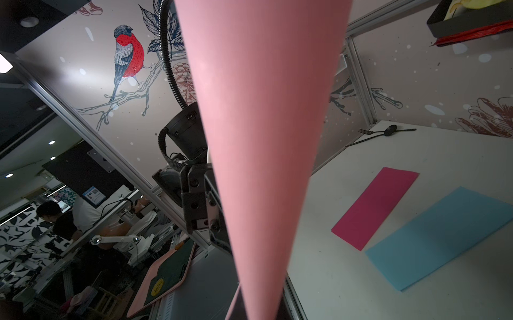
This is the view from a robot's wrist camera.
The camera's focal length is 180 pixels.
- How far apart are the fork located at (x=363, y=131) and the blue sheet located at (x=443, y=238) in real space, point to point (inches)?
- 21.2 inches
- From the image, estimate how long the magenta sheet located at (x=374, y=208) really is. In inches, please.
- 11.8 inches
